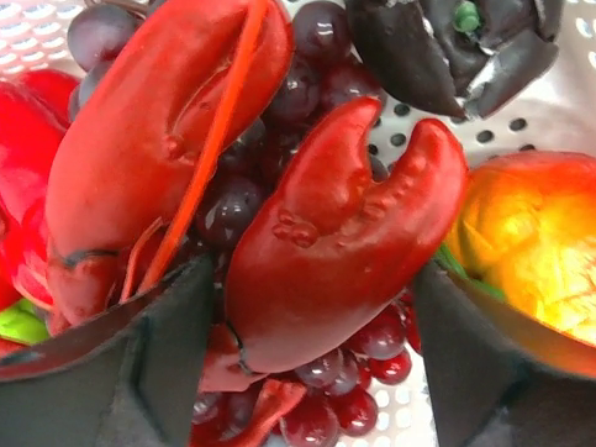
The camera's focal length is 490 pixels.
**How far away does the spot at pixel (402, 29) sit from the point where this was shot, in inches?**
The depth is 4.3 in.

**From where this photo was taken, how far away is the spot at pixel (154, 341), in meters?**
Estimated at 0.094 m.

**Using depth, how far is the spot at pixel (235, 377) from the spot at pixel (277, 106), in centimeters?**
Close to 7.6 cm.

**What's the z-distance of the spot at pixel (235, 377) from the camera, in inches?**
Its depth is about 5.4 in.

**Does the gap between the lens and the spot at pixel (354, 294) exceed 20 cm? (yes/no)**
No

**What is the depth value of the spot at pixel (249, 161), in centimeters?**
13.7 cm from the camera.

